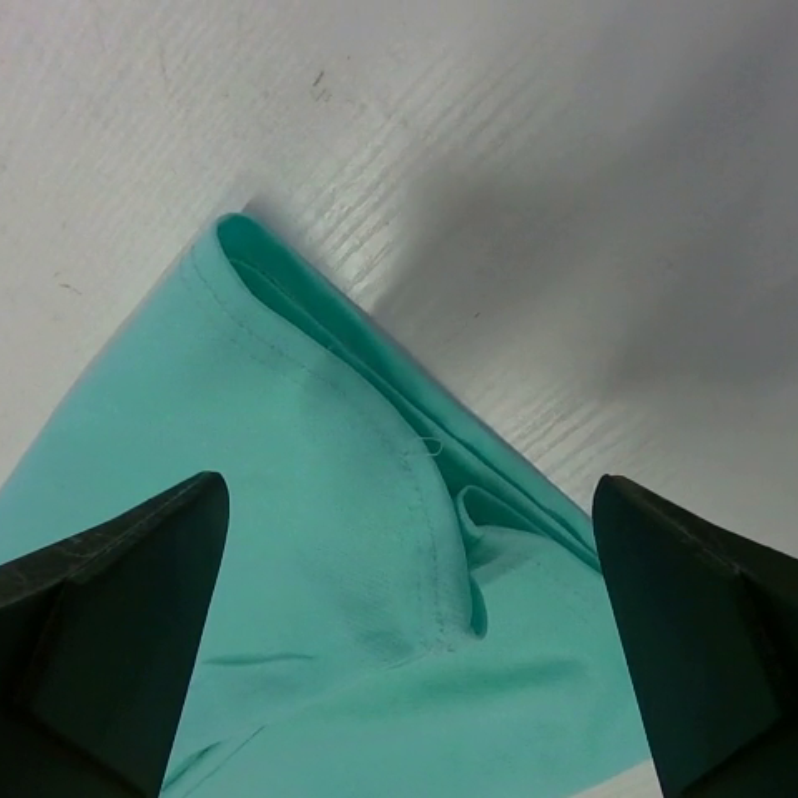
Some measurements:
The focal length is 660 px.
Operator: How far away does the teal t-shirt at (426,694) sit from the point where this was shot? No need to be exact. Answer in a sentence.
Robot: I'd estimate 22 centimetres.
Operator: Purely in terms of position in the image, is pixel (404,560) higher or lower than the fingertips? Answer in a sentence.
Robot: In the image, pixel (404,560) appears lower than the fingertips.
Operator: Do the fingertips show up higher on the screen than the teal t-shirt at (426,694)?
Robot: Yes.
